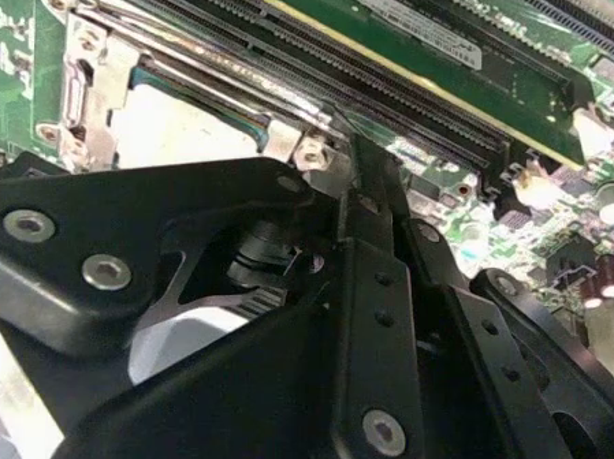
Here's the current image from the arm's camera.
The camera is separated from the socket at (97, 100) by 6.4 inches.
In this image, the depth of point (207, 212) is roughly 3.8 inches.
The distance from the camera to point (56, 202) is 3.2 inches.
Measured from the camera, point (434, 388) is 3.4 inches away.
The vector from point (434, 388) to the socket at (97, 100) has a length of 5.1 inches.
